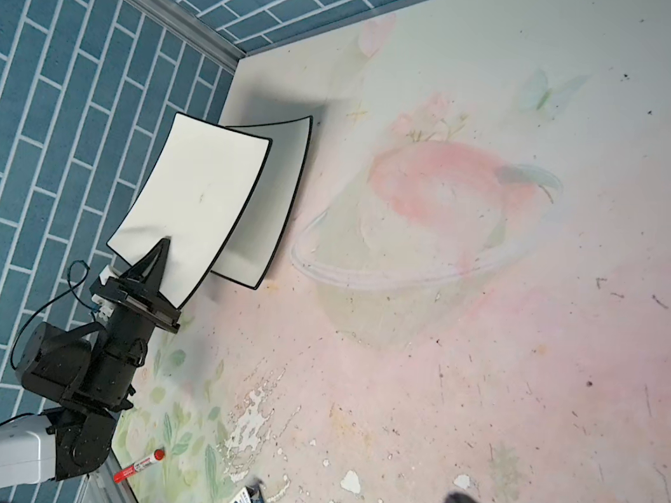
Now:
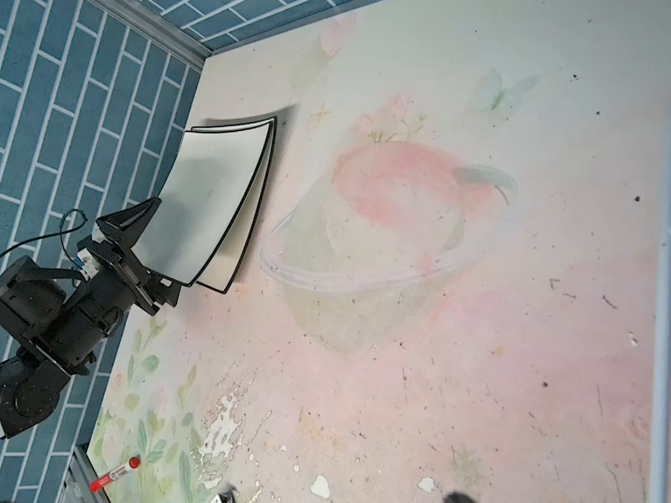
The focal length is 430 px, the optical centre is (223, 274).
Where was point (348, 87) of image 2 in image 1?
[386, 88]
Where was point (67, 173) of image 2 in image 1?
[101, 169]
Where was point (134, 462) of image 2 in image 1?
[159, 454]
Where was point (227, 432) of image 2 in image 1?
[254, 426]
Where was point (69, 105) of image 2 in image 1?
[106, 102]
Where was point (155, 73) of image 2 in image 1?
[189, 73]
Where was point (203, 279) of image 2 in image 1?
[233, 275]
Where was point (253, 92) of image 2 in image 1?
[288, 92]
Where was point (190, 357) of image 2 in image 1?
[218, 352]
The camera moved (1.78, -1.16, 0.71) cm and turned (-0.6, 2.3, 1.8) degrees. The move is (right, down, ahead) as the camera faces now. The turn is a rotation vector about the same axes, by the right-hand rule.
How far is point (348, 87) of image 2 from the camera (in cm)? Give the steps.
In image 1: (386, 88)
Lens distortion: small, but non-square pixels can throw off triangulation
Depth by eye ~ 47.3 cm
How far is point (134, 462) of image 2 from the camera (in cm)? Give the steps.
In image 1: (159, 454)
Lens distortion: small, but non-square pixels can throw off triangulation
Depth by eye ~ 64.4 cm
